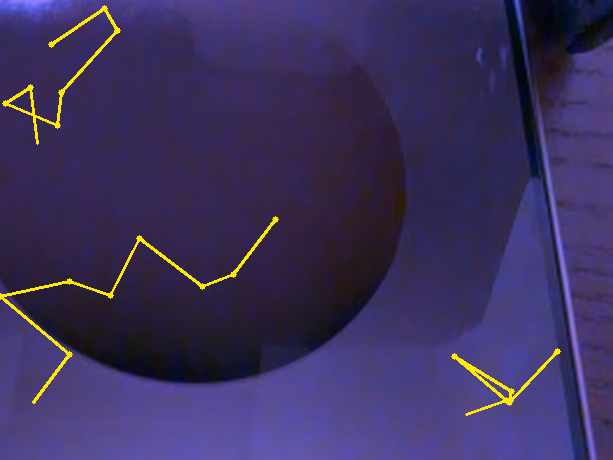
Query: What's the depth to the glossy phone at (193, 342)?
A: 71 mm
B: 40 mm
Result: A
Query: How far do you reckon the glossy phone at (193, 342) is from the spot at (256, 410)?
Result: 9 mm
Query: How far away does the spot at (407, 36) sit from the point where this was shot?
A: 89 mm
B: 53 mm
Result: A
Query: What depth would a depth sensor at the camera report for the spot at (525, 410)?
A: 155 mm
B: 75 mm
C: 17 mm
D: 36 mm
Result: B
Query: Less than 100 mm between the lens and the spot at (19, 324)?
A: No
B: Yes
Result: B
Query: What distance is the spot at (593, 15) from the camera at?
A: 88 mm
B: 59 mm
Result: A
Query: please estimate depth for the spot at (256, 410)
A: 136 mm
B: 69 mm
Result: B
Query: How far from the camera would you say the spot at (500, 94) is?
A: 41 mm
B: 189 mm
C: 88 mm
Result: C
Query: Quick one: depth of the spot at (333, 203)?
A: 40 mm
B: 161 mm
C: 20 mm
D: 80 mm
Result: D
